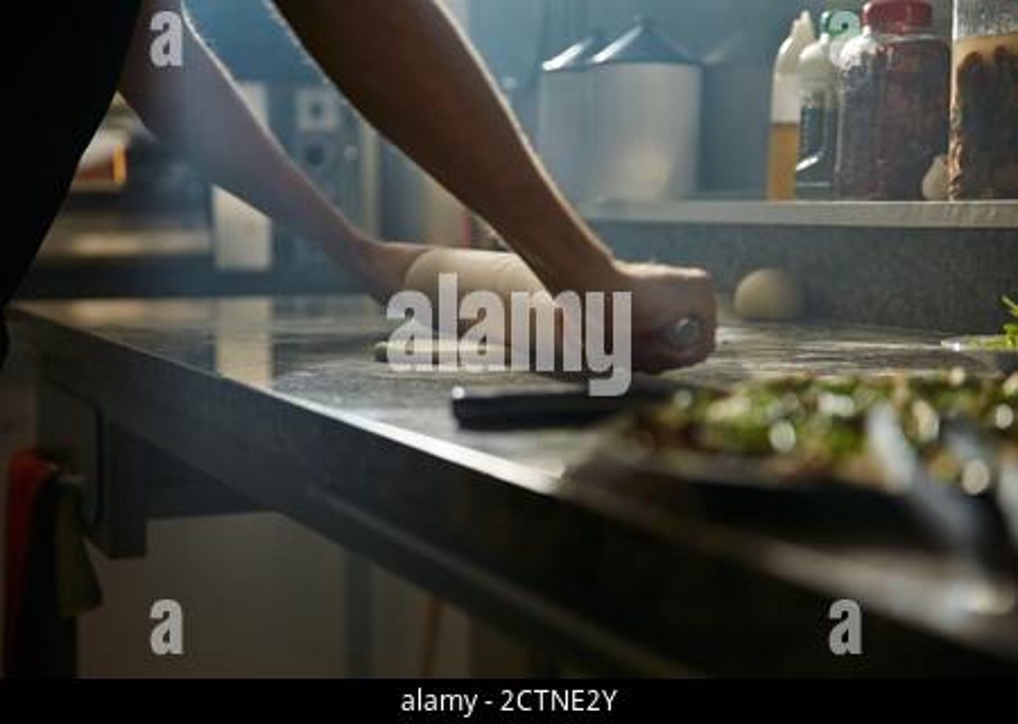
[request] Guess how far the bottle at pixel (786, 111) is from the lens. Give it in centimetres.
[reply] Approximately 309.2 cm.
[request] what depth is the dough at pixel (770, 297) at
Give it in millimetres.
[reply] It's 2906 mm away.
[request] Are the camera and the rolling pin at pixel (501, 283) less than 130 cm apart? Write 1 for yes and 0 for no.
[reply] 0
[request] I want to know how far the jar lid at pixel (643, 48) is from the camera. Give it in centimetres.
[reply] It's 342.3 cm away.
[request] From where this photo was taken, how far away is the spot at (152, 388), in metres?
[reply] Close to 2.419 m.
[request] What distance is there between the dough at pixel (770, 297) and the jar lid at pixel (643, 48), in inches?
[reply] The distance is about 26.0 in.
